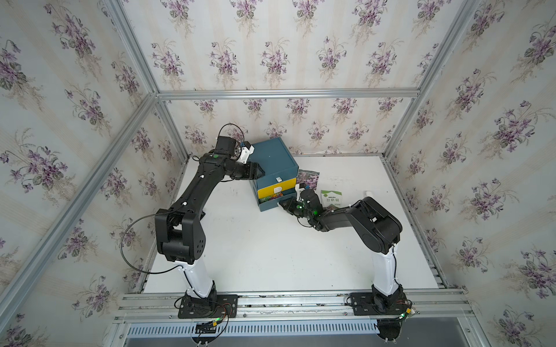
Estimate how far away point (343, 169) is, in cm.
118.8
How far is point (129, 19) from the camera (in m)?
0.75
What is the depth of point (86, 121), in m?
0.63
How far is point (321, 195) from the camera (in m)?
1.04
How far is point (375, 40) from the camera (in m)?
0.83
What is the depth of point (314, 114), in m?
1.07
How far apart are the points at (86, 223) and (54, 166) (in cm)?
18.2
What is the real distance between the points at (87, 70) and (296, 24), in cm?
70.3
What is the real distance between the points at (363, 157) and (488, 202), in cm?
62.1
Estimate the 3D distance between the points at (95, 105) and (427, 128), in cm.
128.1
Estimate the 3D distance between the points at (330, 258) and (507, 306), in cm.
52.7
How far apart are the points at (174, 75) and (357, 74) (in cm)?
79.2
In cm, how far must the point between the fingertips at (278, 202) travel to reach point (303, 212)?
16.6
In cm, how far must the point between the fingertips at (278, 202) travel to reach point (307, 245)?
22.3
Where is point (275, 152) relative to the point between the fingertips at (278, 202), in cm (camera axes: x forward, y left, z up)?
-3.5, 1.3, 22.7
